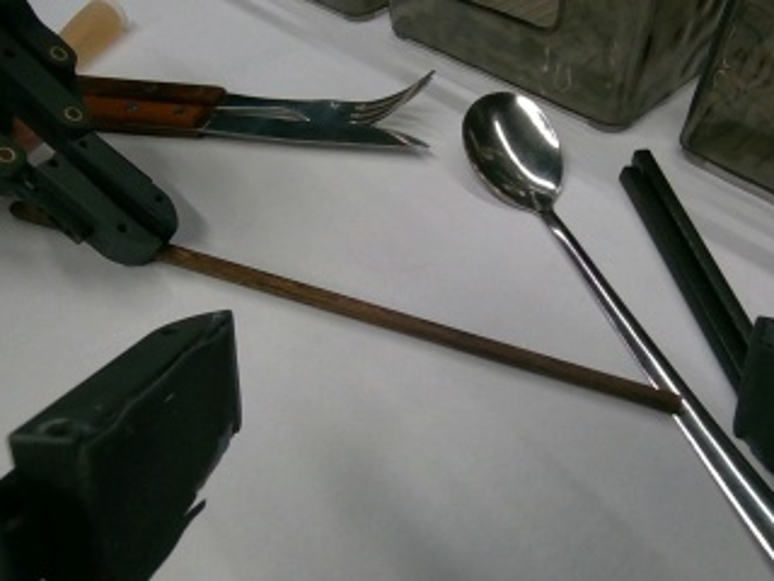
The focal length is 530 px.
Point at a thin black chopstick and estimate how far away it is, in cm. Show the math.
Location: (712, 301)
Edge pixels: (672, 277), (711, 256)
Size in pixels = sqrt((711 - 672)^2 + (277 - 256)^2) = 44 px
Real size ≈ 1.3 cm
Distance from the camera = focal length * real size / size in pixels = 530 * 1.3 / 44 = 15.7 cm
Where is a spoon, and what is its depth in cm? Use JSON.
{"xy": [513, 144], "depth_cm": 19.4}
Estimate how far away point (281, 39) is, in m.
0.296
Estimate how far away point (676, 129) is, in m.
0.213
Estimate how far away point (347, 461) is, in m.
0.137
